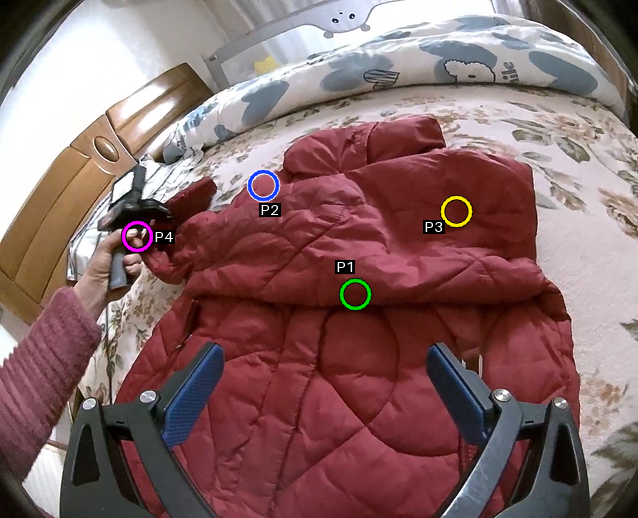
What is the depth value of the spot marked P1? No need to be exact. I'd estimate 189 millimetres.
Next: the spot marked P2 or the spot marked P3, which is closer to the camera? The spot marked P3 is closer.
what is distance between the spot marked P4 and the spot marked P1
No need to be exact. Looks like 358 millimetres.
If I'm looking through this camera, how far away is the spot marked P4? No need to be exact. Close to 312 millimetres.
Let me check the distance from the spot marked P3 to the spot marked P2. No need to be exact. About 297 millimetres apart.
